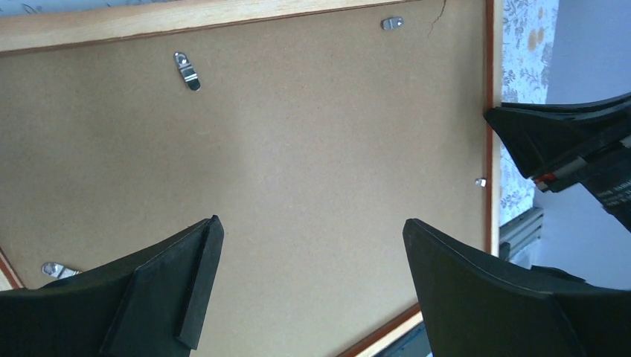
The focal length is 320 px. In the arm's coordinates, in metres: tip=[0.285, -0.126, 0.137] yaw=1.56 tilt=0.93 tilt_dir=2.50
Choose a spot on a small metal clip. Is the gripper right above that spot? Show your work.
Small metal clip: pixel (187, 71)
Spot straight below the gripper: (216, 186)
Offset right in the image ≈ -0.020 m
Offset up in the image ≈ 0.080 m
Image right, in the arm's axes = (cos(yaw), sin(yaw)) = (cos(1.56), sin(1.56)) = (0.011, 1.000)
Image up, in the arm's axes = (-sin(yaw), cos(yaw)) = (-1.000, 0.011)
Move = offset right * image right + offset up * image up = -0.020 * (0.011, 1.000) + 0.080 * (-1.000, 0.011) = (-0.080, -0.019) m
Target = tip + move = (0.285, -0.126) + (-0.080, -0.019) = (0.205, -0.145) m
Length of the move = sqrt((-0.080)^2 + (-0.019)^2) = 0.082 m
Lined up (within 0.02 m)? 0.082 >= 0.02, so no
